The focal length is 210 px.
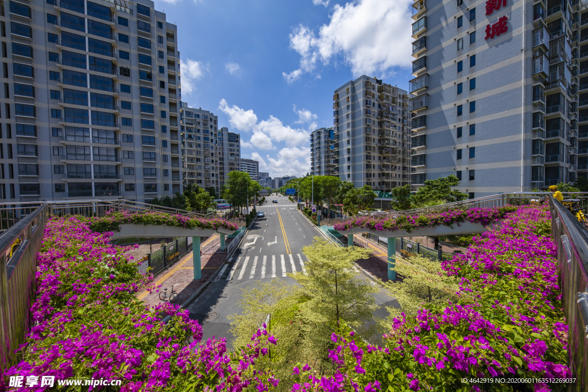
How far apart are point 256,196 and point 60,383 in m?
78.3

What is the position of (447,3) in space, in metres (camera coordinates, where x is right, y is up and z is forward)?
(21.47, 26.99, 29.72)

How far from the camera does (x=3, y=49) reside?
1055 inches

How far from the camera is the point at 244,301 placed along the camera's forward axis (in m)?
9.24

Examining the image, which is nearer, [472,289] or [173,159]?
[472,289]

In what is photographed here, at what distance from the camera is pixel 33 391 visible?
2.40m

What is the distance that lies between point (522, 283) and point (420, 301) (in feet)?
13.5

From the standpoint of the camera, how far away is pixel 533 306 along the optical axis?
3701mm

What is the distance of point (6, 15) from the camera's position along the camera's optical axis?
2656 centimetres

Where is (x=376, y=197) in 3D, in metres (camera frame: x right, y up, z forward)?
(20.93, -0.44, 53.78)

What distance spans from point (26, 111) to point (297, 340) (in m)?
43.4

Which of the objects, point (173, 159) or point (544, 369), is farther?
point (173, 159)

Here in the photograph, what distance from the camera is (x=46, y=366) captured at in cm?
264

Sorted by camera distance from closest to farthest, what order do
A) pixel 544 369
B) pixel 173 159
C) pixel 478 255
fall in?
pixel 544 369 < pixel 478 255 < pixel 173 159

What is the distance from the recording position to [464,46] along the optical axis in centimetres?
2802

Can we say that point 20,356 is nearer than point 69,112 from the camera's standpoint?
Yes

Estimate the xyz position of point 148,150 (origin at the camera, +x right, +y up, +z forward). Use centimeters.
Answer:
(-2427, 756, 3531)

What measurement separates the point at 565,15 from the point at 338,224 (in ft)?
128

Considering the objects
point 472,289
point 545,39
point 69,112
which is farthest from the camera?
point 69,112

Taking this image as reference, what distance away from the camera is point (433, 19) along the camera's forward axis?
3167cm

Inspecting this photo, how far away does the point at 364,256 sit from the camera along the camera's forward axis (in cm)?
1041

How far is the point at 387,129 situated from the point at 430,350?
62.4 meters

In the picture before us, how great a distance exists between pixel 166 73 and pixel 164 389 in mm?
47597
